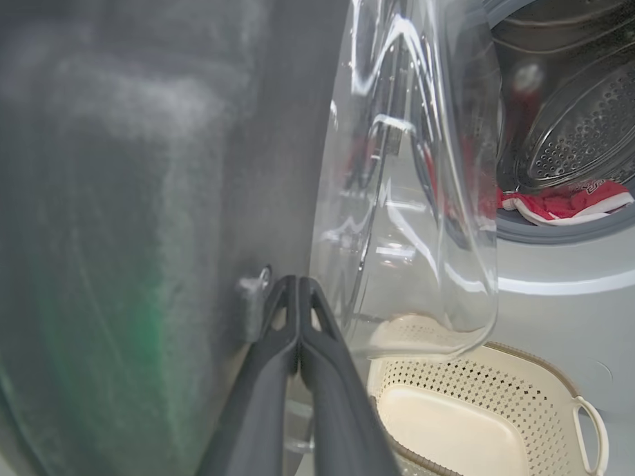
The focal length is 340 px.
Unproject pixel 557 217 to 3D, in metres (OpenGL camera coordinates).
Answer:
(0.326, 0.027, -0.462)

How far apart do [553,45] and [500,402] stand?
0.518 metres

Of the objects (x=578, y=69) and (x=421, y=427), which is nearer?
(x=578, y=69)

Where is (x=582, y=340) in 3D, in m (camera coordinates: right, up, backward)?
(0.409, -0.157, -0.513)

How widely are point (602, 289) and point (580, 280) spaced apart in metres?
0.029

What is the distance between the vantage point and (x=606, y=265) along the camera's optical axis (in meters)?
0.456

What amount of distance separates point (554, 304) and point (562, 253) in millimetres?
82

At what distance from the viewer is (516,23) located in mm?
403

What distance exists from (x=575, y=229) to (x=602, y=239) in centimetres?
3.5

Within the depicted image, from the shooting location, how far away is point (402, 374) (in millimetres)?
592

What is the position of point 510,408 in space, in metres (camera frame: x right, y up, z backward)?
(0.312, -0.277, -0.534)

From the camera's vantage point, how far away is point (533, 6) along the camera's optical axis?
380mm

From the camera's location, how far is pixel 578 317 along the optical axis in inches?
19.53

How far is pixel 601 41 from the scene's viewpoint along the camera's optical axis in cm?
38.6

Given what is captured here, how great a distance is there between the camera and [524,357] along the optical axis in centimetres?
51.2

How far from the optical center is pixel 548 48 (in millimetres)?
404

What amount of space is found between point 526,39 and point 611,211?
237mm

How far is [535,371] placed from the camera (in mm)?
503

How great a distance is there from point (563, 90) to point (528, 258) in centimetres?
22.5

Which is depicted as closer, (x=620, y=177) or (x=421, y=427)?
(x=620, y=177)
